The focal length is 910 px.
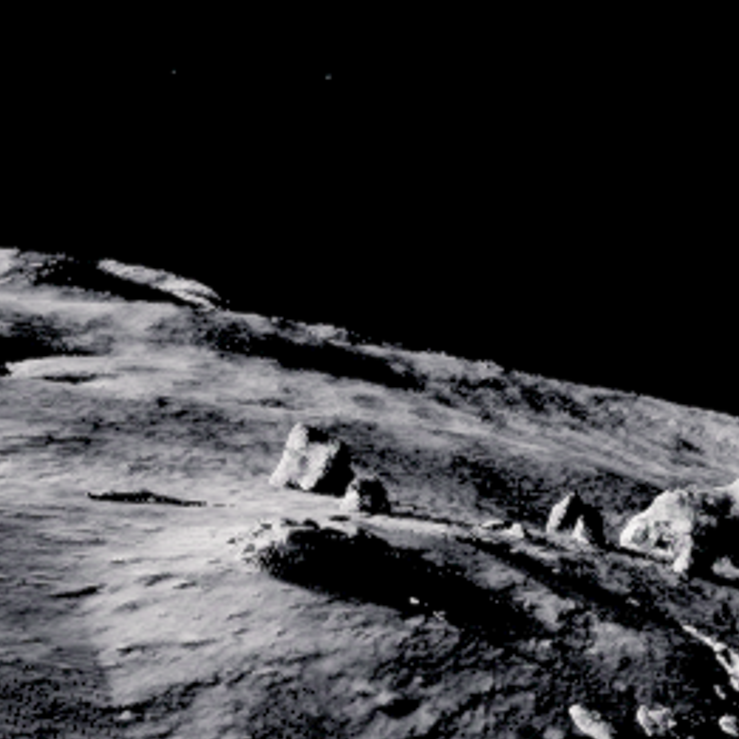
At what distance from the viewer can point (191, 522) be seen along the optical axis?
2811 cm

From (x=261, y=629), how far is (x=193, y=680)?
285 centimetres

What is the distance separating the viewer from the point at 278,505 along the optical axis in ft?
155

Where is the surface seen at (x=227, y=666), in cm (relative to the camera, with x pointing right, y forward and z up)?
(-252, 1557, -537)

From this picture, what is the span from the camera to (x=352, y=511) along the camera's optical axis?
48574mm

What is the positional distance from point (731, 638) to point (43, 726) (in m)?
24.8

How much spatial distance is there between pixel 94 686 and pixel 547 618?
41.7 ft

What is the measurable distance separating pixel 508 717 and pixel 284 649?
4.42 metres

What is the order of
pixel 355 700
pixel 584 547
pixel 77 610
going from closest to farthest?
pixel 355 700
pixel 77 610
pixel 584 547

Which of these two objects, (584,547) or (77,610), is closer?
(77,610)

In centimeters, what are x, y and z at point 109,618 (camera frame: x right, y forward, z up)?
(-496, 1680, -485)

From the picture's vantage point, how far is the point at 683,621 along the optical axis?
30.1 metres

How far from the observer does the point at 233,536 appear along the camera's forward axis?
23230 mm

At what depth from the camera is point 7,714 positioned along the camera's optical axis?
39.5ft

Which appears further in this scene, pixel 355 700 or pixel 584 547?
pixel 584 547

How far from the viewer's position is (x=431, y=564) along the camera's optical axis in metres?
25.7

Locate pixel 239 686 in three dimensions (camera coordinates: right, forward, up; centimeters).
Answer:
(-222, 1487, -548)

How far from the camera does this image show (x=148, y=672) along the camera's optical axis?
1482 centimetres

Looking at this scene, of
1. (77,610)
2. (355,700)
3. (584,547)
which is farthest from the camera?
(584,547)

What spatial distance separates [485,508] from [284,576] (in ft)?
194

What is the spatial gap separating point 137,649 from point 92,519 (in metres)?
10.4

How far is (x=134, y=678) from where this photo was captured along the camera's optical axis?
1452cm
